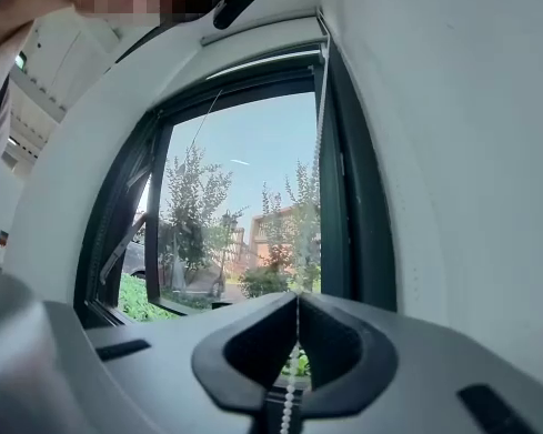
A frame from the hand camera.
Q1. What depth would a depth sensor at the camera report for the point at (x=262, y=109)?
A1. 0.527m

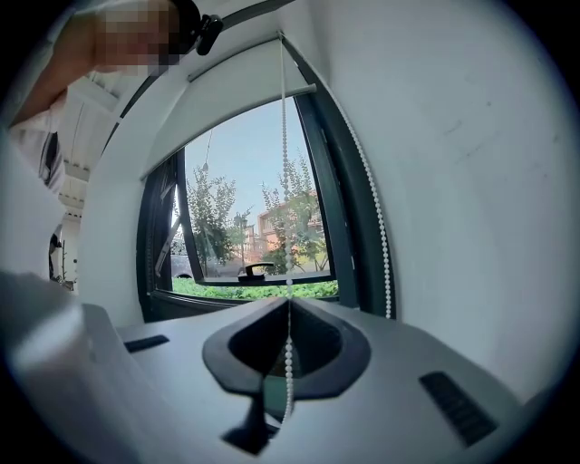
Q2. What depth would a depth sensor at the camera report for the point at (x=334, y=230)?
A2. 0.232m

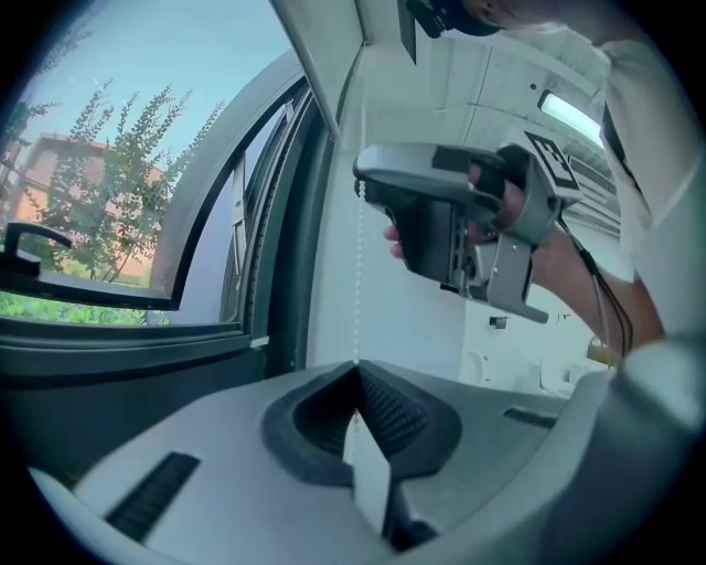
Q3. What depth would a depth sensor at the camera report for the point at (x=473, y=373)?
A3. 1.226m

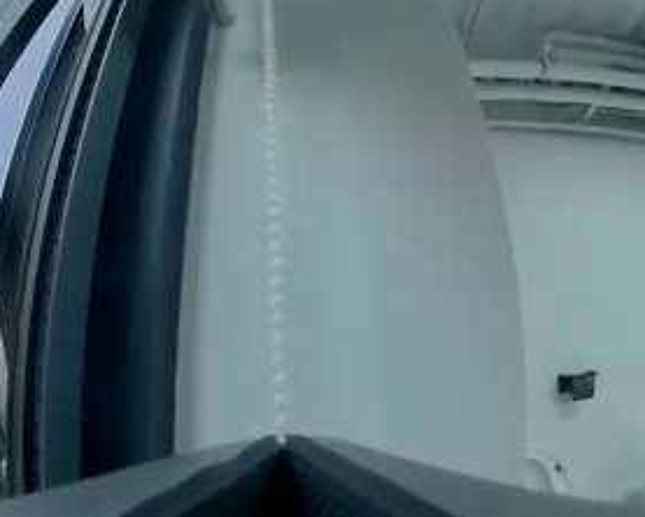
Q4. What depth would a depth sensor at the camera report for the point at (x=376, y=324)?
A4. 0.222m

